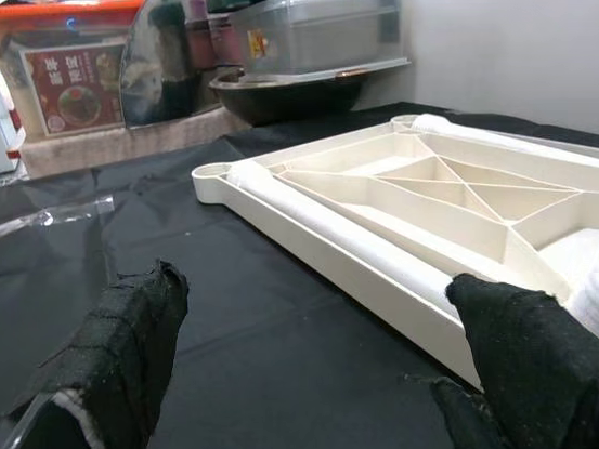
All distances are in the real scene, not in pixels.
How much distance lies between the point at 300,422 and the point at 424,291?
11.4 centimetres

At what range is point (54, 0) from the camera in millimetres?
1377

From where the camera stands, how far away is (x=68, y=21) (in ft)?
3.153

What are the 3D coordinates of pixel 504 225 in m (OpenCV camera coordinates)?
(0.165, 0.001, 0.358)

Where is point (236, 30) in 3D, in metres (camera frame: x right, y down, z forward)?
(-0.137, -0.426, 0.963)

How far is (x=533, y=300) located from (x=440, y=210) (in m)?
0.342

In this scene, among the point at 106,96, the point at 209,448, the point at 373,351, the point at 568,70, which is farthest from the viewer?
the point at 106,96

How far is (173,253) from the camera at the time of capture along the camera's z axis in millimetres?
436

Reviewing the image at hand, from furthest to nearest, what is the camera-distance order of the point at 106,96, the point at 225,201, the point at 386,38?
the point at 106,96, the point at 386,38, the point at 225,201

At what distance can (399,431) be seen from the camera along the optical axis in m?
0.235

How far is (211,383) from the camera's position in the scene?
0.906ft

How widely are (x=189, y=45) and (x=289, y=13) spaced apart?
1.438 feet

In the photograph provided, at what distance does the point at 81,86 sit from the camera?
1.006 m

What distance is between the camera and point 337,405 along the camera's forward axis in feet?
0.829

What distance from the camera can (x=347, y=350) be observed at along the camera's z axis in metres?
0.295

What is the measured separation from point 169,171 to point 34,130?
0.550 meters

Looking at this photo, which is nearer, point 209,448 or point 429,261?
point 209,448

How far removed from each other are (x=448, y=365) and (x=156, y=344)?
225 millimetres

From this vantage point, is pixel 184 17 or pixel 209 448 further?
pixel 184 17

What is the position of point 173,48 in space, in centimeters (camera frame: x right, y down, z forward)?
(-31.0, -43.7, 108.4)

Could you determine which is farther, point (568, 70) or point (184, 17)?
point (184, 17)

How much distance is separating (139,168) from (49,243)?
0.863ft

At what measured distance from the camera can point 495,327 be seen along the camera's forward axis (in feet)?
0.283
